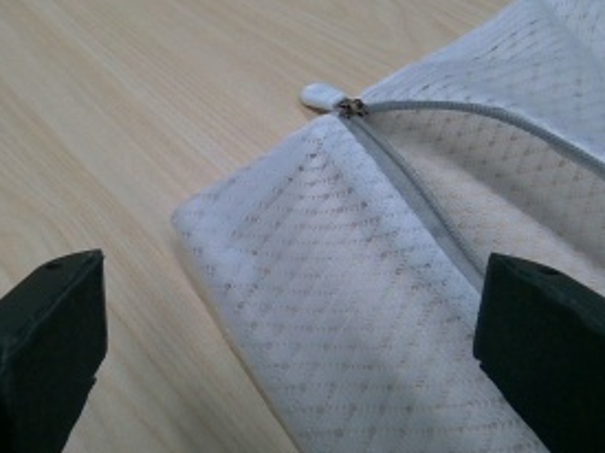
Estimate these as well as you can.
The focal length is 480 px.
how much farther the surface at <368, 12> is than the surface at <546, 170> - 4.5 centimetres
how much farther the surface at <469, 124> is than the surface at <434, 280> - 3.5 centimetres
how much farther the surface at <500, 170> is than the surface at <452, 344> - 3.5 centimetres
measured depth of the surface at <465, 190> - 16.1 centimetres
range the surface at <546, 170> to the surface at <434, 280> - 6.0 centimetres
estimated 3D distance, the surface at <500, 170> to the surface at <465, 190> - 1.5 centimetres
